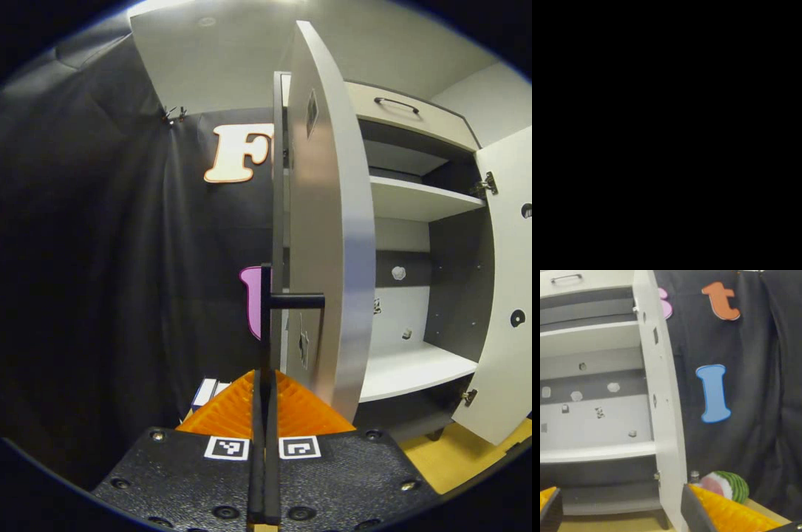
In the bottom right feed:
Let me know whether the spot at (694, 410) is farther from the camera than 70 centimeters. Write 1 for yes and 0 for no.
1
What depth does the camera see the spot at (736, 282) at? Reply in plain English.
The spot at (736, 282) sits 115.9 centimeters from the camera.
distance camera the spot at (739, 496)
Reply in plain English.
The estimated depth of the spot at (739, 496) from the camera is 78.7 centimeters.
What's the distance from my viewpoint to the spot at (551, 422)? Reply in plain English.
In camera coordinates, the spot at (551, 422) has a depth of 88.2 centimeters.
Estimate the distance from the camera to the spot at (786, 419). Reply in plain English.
The spot at (786, 419) appears at a camera distance of 113.3 centimeters.
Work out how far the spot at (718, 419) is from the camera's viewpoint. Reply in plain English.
The depth of the spot at (718, 419) is 111.6 centimeters.
